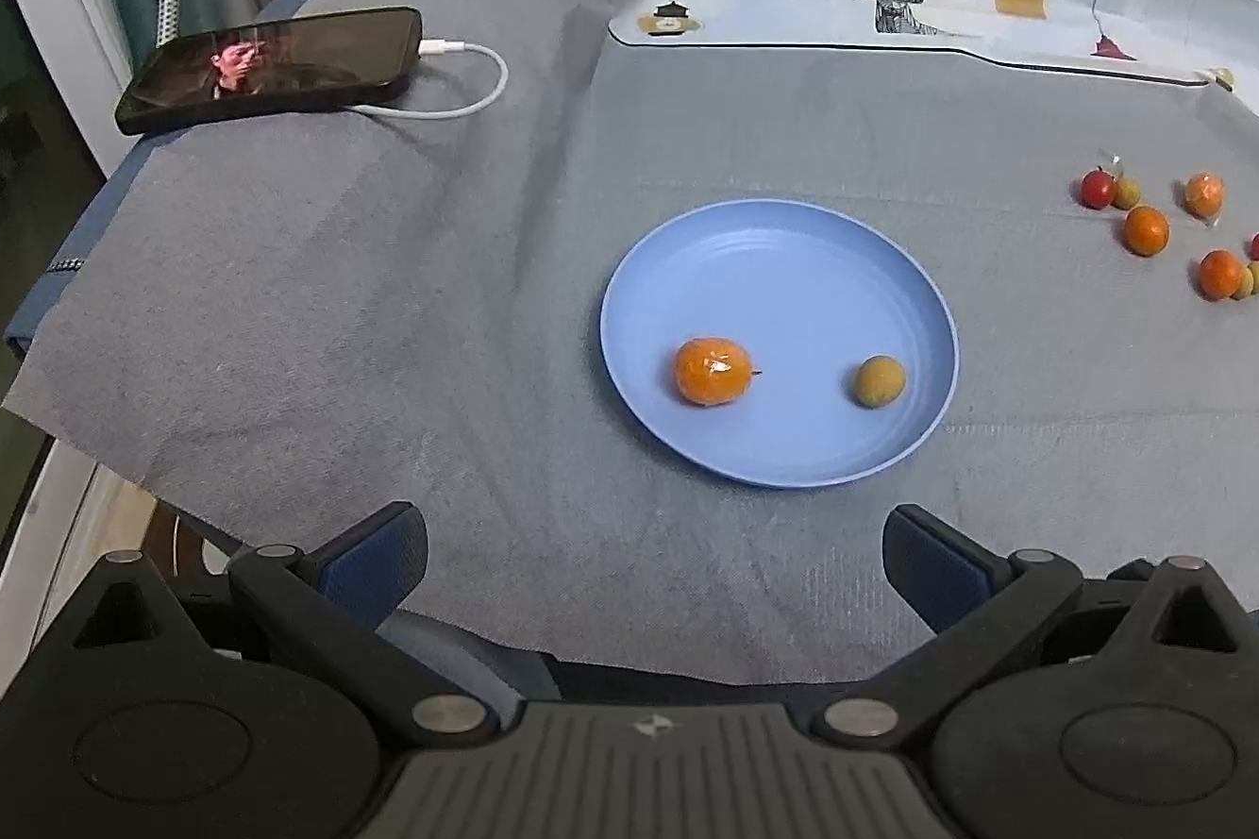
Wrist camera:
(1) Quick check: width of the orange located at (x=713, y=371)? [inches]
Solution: 1.6
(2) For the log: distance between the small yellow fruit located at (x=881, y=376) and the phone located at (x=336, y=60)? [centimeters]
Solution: 32.1
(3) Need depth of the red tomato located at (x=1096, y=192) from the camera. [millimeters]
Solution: 471
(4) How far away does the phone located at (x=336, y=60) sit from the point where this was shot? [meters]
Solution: 0.293
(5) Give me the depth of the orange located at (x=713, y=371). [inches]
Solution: 13.9
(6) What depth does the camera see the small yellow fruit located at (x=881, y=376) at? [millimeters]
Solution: 361
